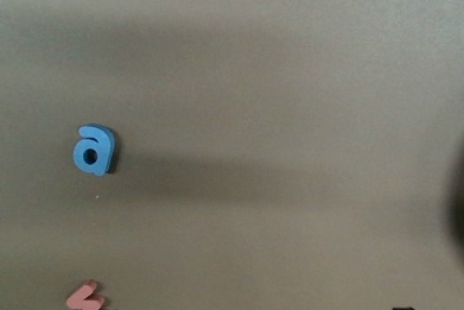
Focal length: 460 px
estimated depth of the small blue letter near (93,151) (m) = 0.32
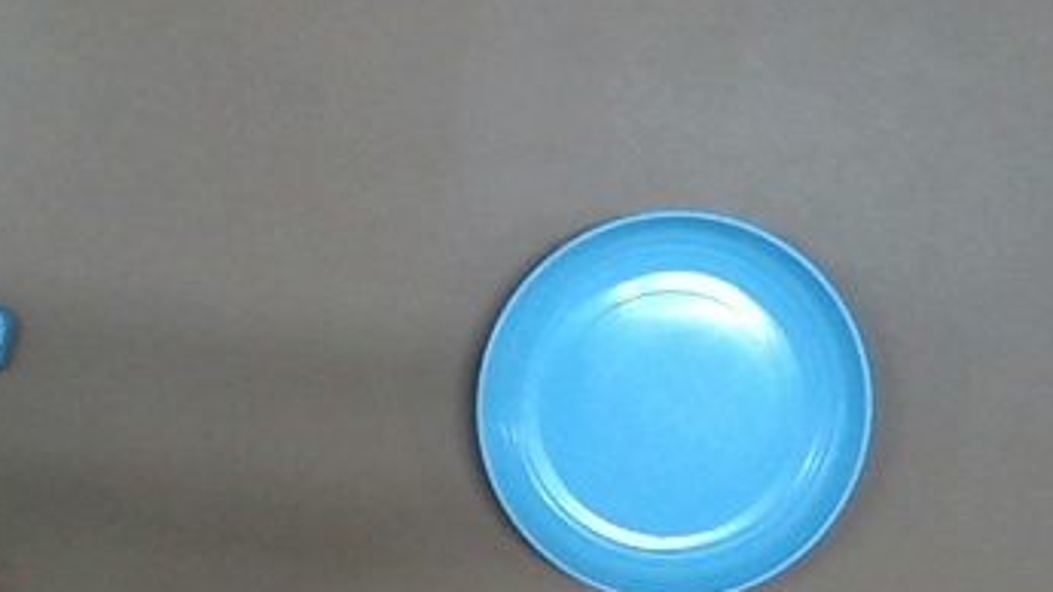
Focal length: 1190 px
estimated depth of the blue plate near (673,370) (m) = 0.61
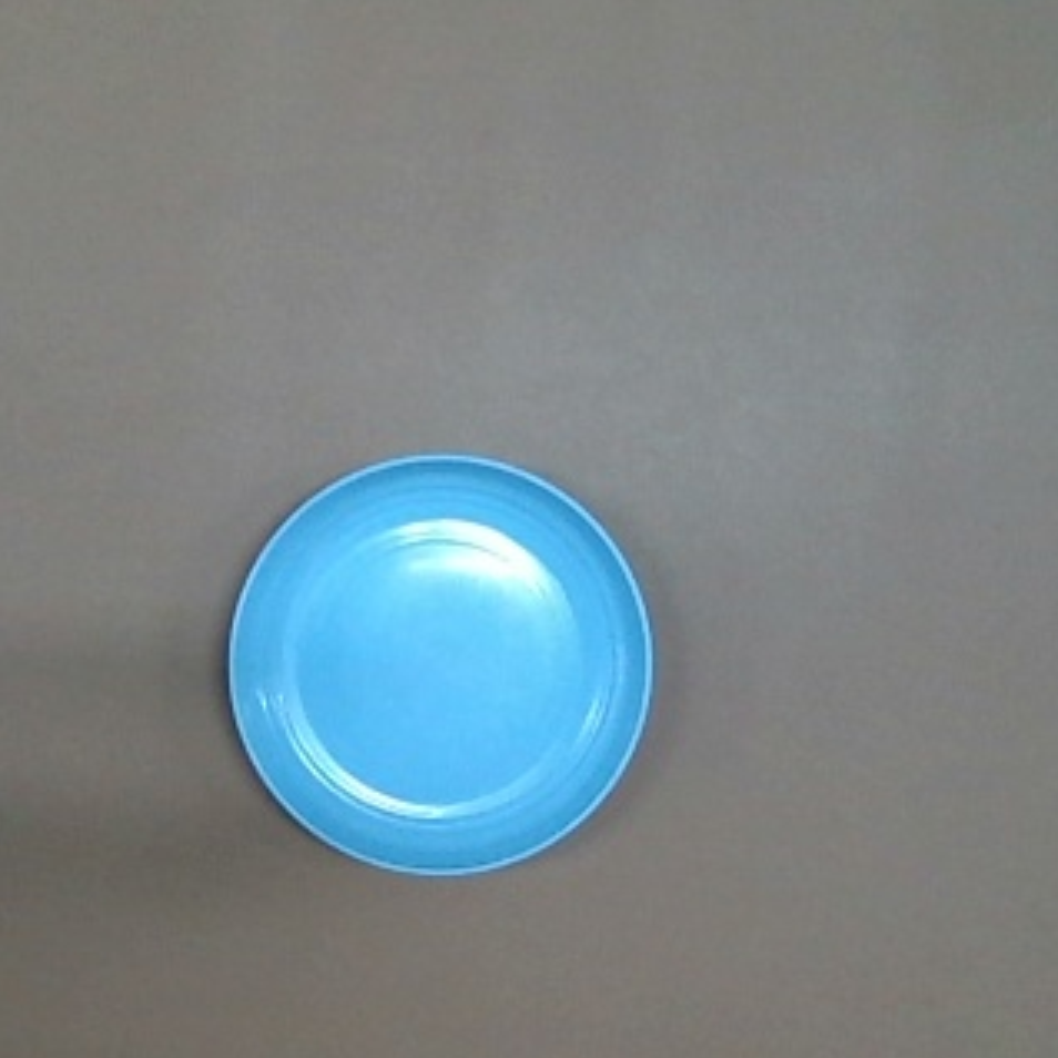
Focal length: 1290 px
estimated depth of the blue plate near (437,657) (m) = 0.62
